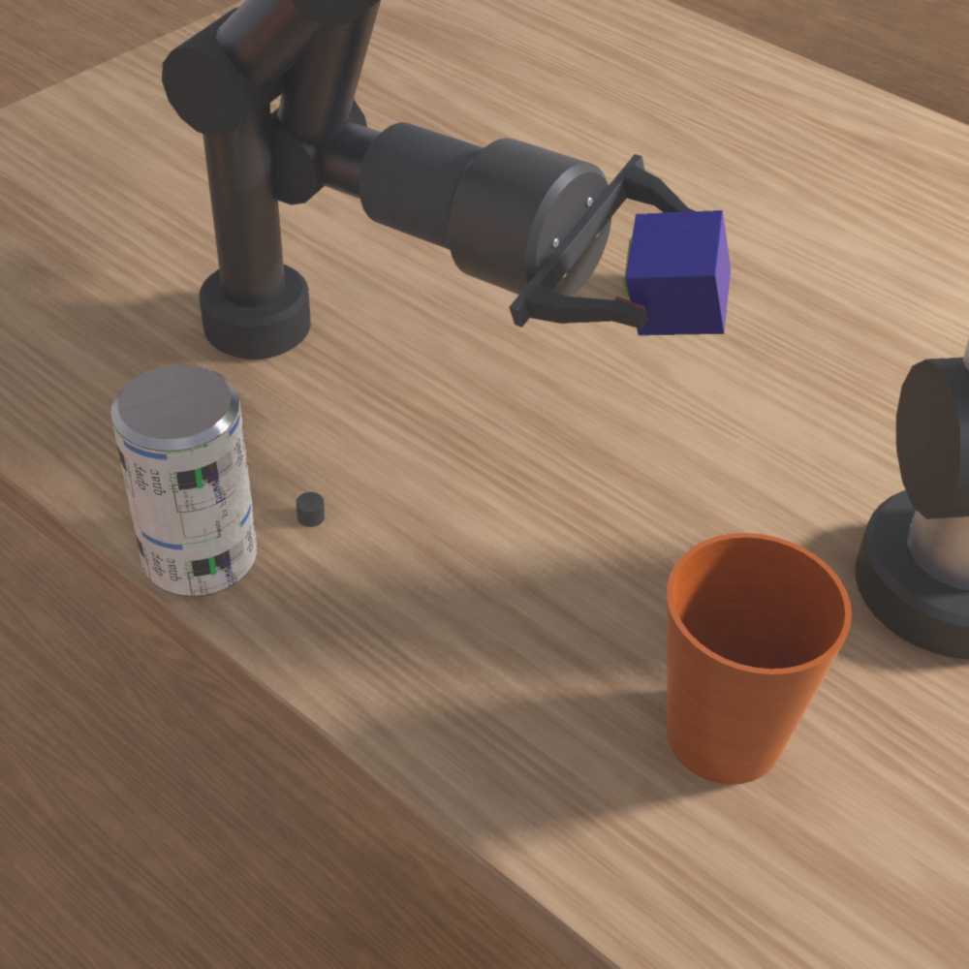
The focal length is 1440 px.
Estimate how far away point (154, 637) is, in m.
1.856
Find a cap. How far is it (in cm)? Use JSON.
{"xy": [310, 509], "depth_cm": 84.6}
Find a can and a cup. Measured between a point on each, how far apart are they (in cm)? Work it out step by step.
Can: at (186, 478), depth ≈ 74.3 cm
Cup: at (754, 626), depth ≈ 74.4 cm
Difference across the image ≈ 30.3 cm
Depth difference = 74.4 − 74.3 = 0.1 cm
Straight-line distance = √(difference across the image² + depth difference²) = √(30.3² + 0.1²) = 30.3 cm
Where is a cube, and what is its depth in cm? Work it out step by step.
Pixel: (680, 272)
Edge pixels: (676, 212), (679, 334)
Size in the image = √((679 − 676)² + (334 − 212)²) = 122 px
True size ≈ 6.5 cm
Distance from the camera = focal length × true size ÷ size in the image = 1440 × 6.5 ÷ 122 = 76.7 cm
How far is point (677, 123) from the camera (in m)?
1.186
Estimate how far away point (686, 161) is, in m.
1.147
